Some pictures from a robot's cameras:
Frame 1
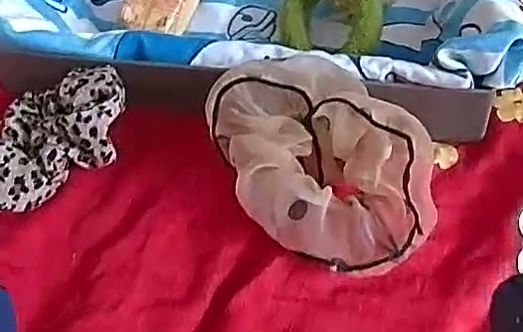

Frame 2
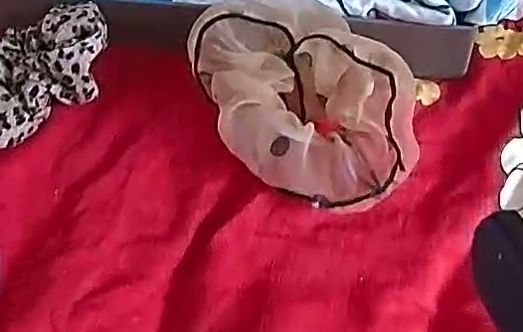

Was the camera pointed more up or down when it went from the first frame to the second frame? Down
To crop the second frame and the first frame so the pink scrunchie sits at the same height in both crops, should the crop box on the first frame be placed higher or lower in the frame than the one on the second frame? Lower
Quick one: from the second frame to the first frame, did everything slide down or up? Down
